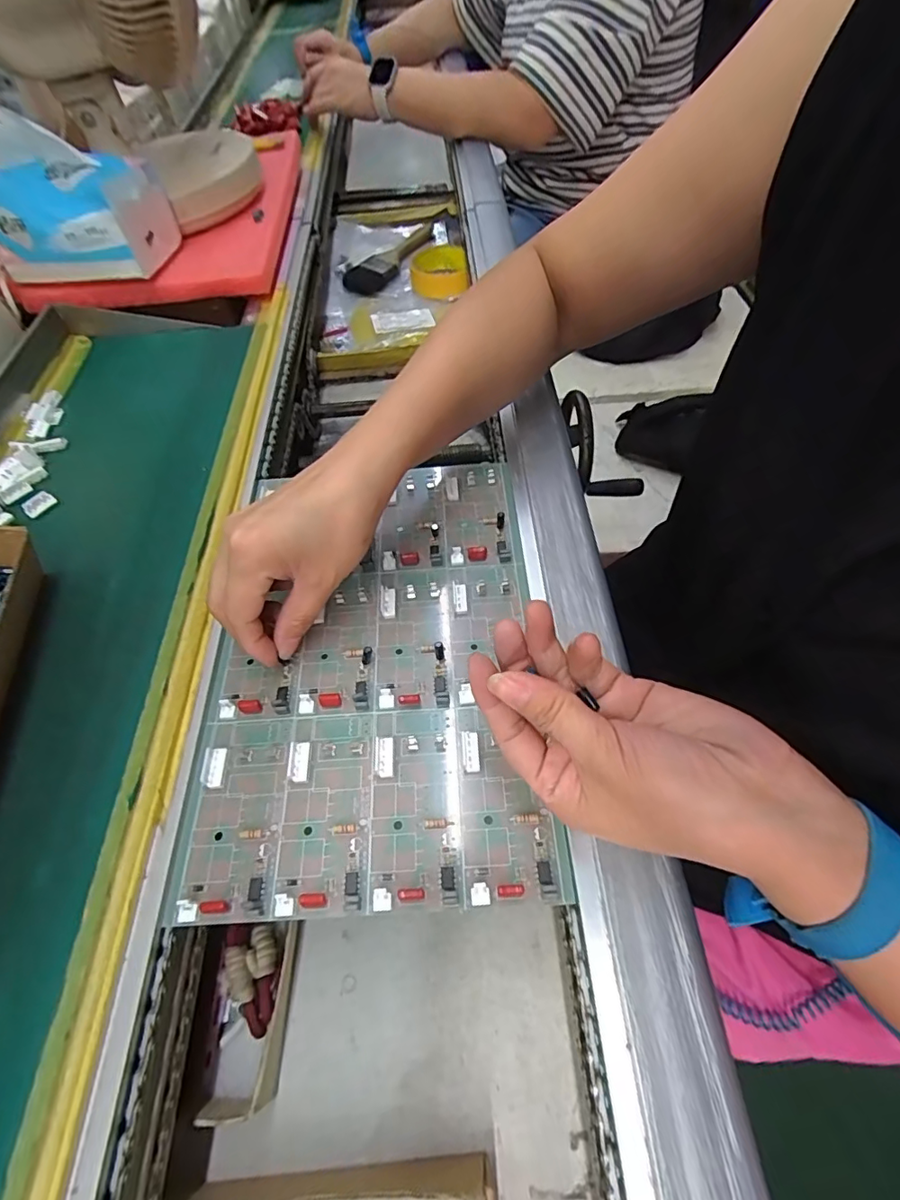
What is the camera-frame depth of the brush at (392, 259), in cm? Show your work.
Edges: (343, 287), (432, 237)
True size across the view ≈ 14.4 cm
Size in pixels = √((432 - 343)² + (287 - 237)²) = 102 px
Focal length ≈ 520 px
Depth = focal length × true size / size in pixels = 520 × 14.4 / 102 = 73.4 cm
